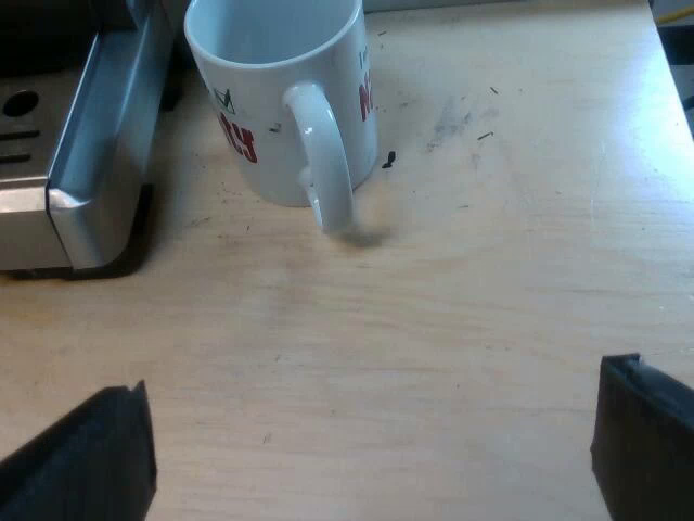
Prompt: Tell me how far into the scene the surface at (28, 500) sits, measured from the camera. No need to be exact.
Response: 71mm

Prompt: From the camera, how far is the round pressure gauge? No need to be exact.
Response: Can't see any round pressure gauge

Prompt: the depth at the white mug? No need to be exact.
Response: 300mm

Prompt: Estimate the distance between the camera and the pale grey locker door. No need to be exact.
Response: Pale grey locker door not found

